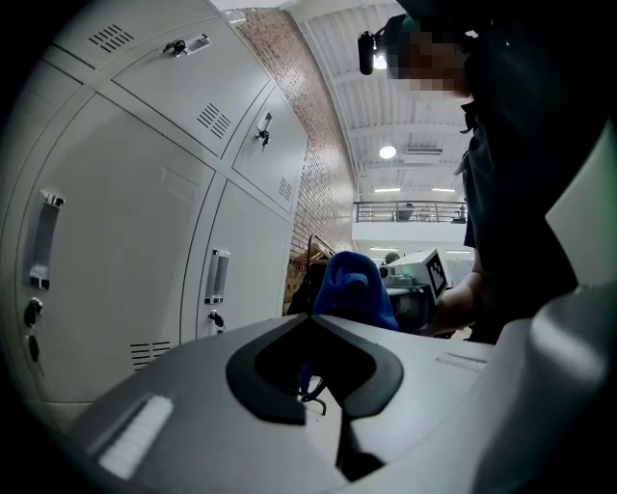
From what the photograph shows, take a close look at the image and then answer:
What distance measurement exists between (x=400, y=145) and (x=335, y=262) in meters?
5.204

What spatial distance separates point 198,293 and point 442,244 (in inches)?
220.57

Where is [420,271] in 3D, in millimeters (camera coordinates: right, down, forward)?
(143, 34, 158)

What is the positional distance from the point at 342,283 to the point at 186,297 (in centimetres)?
25.1

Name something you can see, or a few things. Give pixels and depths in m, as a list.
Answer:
- cloth [352, 288]: 0.112 m

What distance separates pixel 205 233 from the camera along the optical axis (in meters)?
0.231

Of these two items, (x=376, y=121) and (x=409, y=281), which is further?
(x=376, y=121)

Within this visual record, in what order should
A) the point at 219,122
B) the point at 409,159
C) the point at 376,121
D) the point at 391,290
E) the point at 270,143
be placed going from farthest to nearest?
the point at 409,159 > the point at 376,121 > the point at 270,143 > the point at 219,122 > the point at 391,290

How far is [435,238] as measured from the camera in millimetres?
3698

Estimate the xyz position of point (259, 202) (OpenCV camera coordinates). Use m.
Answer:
(-0.128, -0.113, 0.361)

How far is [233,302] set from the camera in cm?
28.7

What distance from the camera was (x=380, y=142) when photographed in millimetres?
3540

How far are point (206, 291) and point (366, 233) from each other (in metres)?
4.830

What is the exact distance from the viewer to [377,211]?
459.5cm

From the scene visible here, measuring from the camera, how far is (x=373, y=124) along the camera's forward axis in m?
3.141

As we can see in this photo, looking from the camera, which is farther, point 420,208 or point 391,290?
point 420,208

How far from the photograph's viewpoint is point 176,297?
0.178 metres

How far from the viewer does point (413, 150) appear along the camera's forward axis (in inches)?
135.13
